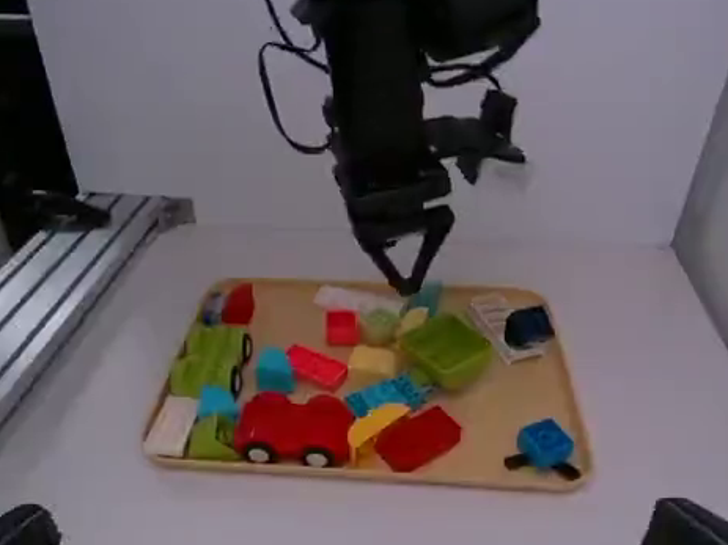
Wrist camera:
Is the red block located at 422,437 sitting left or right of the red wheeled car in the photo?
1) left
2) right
2
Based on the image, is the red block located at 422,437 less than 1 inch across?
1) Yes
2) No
2
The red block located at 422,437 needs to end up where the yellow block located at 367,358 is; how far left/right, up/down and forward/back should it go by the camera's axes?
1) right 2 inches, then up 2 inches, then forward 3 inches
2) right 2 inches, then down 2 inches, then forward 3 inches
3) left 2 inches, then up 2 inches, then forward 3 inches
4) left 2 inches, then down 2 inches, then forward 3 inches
3
